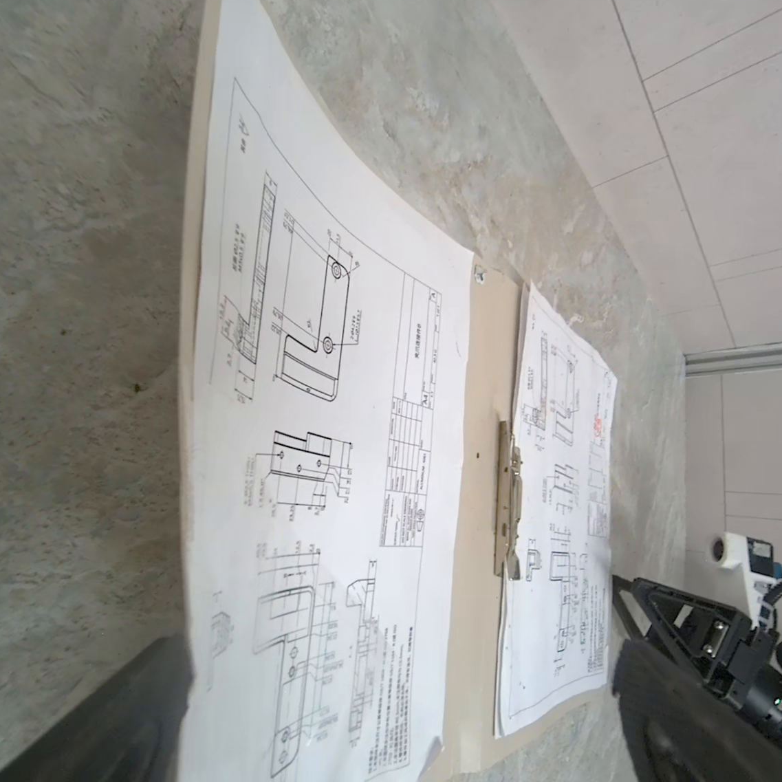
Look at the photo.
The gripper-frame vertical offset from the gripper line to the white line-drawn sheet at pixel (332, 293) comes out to 0.028 m up.
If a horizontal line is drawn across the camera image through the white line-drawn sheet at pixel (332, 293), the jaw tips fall below it.
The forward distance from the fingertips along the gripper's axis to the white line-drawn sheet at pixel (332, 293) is 0.161 m.
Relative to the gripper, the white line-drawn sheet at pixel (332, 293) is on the left.
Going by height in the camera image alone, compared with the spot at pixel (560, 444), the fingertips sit lower.
